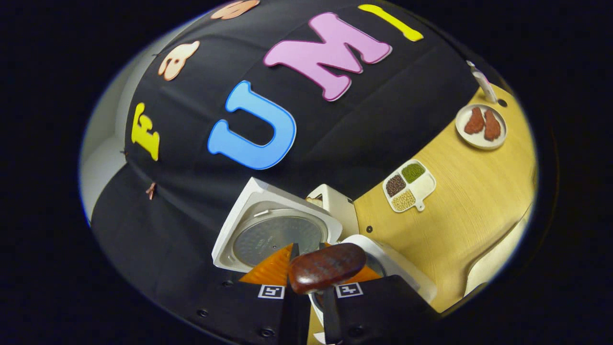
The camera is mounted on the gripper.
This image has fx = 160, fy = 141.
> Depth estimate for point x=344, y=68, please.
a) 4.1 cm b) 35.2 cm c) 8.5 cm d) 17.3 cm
b
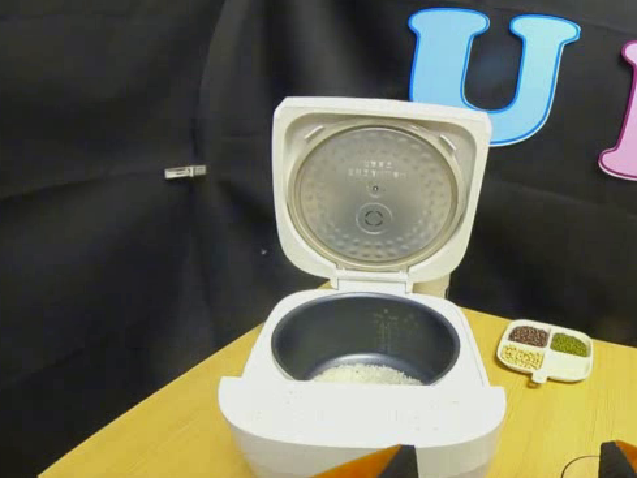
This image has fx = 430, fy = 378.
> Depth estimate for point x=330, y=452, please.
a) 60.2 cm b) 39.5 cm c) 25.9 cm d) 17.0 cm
c
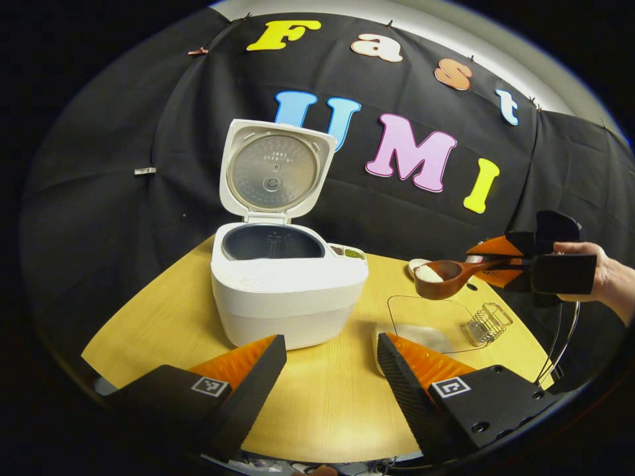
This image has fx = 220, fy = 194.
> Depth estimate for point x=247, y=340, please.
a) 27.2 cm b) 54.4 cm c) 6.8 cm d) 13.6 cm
a
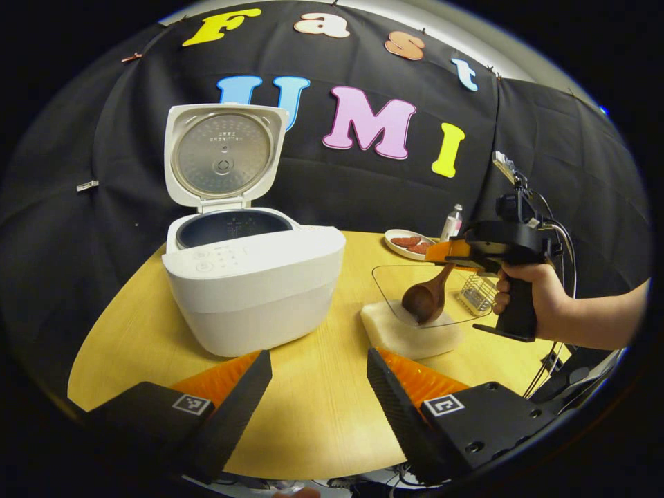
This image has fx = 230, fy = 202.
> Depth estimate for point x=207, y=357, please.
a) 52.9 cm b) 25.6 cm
b
